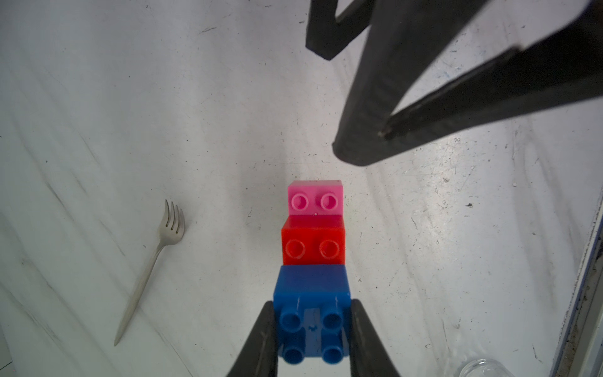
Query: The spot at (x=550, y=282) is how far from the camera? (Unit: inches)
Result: 8.5
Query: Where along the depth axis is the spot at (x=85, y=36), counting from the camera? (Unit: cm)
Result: 18.8
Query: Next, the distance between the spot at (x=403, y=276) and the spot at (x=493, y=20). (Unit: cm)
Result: 22.6
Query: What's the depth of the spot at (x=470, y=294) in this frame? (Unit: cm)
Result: 22.3
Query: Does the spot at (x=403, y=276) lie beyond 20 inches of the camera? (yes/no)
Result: No.
